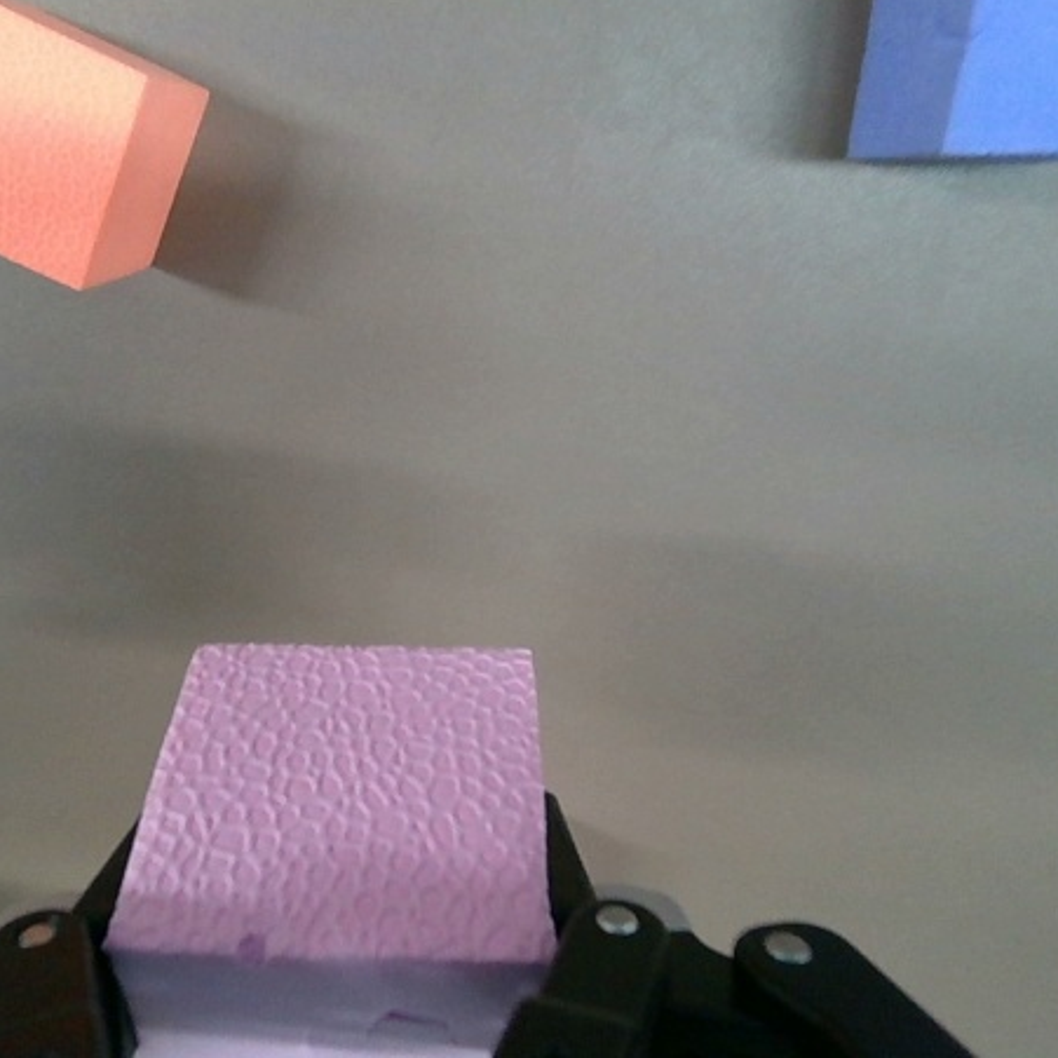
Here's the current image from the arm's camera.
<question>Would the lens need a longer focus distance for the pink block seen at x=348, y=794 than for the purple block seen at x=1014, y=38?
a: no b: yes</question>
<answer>a</answer>
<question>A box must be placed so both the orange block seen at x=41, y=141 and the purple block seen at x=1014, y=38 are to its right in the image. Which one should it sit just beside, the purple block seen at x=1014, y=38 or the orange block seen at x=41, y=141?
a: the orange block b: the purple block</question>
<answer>a</answer>
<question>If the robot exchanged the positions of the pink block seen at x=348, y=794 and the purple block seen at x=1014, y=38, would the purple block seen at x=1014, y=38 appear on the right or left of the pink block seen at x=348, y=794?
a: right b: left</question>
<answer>b</answer>
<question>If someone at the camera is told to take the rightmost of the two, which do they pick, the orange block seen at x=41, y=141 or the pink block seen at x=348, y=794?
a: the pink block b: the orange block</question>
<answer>a</answer>
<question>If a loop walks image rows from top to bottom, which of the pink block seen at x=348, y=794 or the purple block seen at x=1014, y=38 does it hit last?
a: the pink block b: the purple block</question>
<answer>a</answer>
